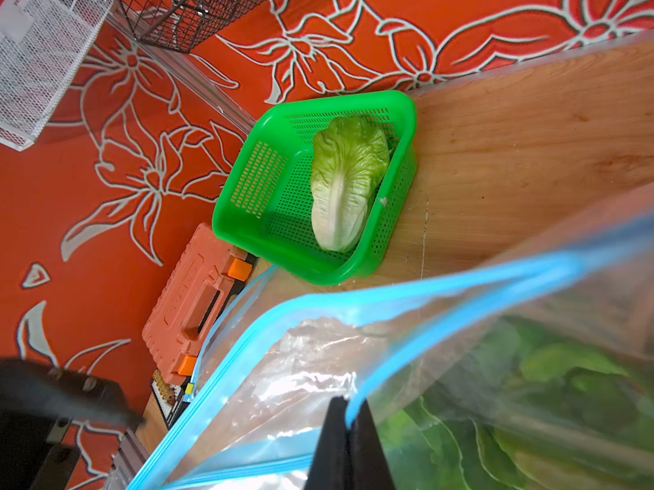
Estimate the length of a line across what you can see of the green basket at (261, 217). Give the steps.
True size ≈ 26.5 cm
Edges: (282, 267), (362, 94)
Apparent size = √((362 - 282)² + (267 - 94)²) = 191 px
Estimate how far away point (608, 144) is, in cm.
32.7
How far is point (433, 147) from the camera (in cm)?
46.2
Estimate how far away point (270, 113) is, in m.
0.596
